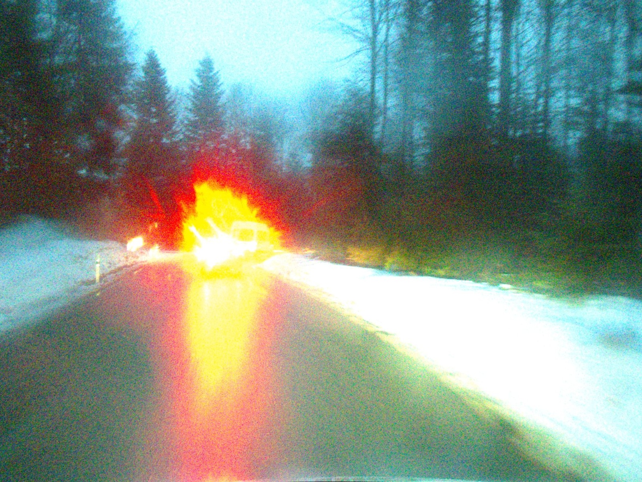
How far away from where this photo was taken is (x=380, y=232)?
26430 mm

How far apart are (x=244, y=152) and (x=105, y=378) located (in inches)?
2665

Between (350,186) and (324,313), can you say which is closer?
(324,313)

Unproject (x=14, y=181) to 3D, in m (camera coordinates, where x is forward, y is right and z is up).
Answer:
(31.36, -14.72, 2.71)

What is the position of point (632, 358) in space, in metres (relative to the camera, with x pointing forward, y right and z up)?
(7.35, 3.56, -1.28)

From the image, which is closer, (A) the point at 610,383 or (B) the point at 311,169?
(A) the point at 610,383

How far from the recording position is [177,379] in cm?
691

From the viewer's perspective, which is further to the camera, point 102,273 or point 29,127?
point 29,127

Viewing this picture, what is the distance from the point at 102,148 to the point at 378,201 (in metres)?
16.6

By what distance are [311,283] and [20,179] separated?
58.4ft

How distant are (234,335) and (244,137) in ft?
212

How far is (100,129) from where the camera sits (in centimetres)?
3784

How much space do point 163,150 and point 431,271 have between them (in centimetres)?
6433

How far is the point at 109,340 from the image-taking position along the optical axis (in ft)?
31.6

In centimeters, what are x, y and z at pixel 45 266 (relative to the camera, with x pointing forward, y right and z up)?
(2224, -938, -84)

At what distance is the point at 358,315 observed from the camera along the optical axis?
12334 mm

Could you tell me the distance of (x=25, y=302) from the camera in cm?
1663

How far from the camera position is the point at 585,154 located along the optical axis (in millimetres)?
30863

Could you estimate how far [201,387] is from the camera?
6.66m

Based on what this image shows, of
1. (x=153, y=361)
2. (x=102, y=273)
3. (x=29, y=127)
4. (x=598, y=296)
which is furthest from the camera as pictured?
(x=29, y=127)

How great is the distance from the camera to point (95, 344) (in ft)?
31.6

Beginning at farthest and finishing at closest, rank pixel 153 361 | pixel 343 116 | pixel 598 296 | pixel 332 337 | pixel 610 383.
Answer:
pixel 343 116, pixel 598 296, pixel 332 337, pixel 153 361, pixel 610 383

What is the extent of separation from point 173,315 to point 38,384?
5686 mm
